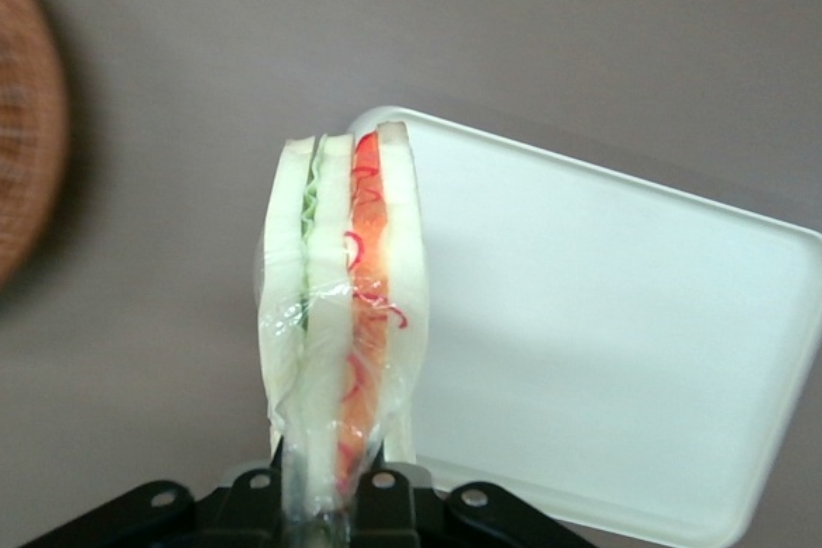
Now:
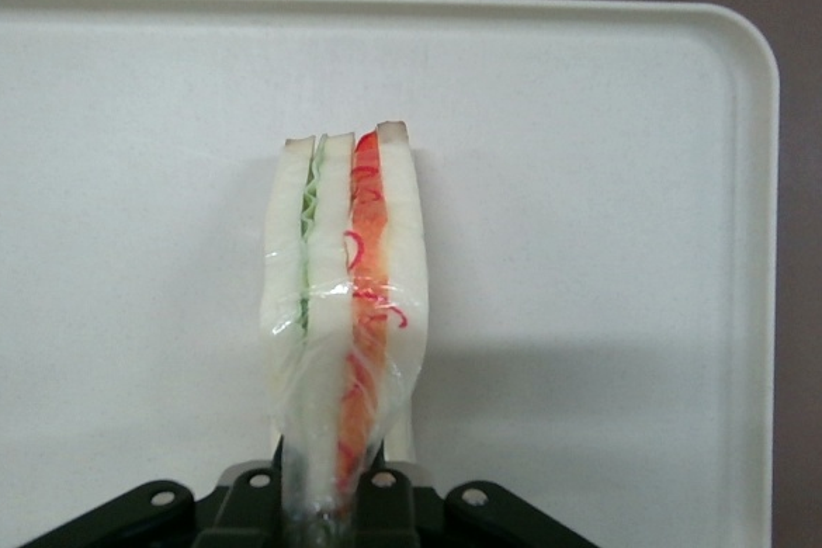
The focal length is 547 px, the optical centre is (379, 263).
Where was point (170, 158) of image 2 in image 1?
[505, 232]
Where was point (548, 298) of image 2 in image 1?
[678, 361]
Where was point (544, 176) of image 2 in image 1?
[697, 296]
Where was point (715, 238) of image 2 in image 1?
[777, 353]
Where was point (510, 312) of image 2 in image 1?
[655, 363]
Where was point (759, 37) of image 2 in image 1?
out of view
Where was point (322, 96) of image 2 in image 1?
[595, 221]
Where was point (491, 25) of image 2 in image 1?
[697, 207]
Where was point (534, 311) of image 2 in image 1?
[668, 365]
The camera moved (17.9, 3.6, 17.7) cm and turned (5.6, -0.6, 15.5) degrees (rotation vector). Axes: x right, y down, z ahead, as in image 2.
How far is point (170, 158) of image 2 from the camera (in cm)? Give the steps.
In image 1: (505, 232)
Lens distortion: small
Without the rotation = (505, 232) rotated by (-5.6, 0.6, -15.5) degrees = (505, 252)
Shift in x = 505 - 170 = 335 px
Pixels from centre = 505 - 379 = 126 px
Depth = (focal length · move right - pixels from centre · move ahead) / shift = (547 · 17.9 - 126 · 17.7) / 335 = (9791.3 - 2230.2) / 335 = 7561.1 / 335 = 22.6 cm
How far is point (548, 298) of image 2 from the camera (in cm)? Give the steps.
In image 1: (678, 361)
Lens distortion: small
Without the rotation = (678, 361) rotated by (-5.6, 0.6, -15.5) degrees = (713, 330)
Shift in x = 713 - 548 = 165 px
Pixels from centre = 713 - 379 = 334 px
Depth = (focal length · move right - pixels from centre · move ahead) / shift = (547 · 17.9 - 334 · 17.7) / 165 = (9791.3 - 5911.8) / 165 = 3879.5 / 165 = 23.5 cm
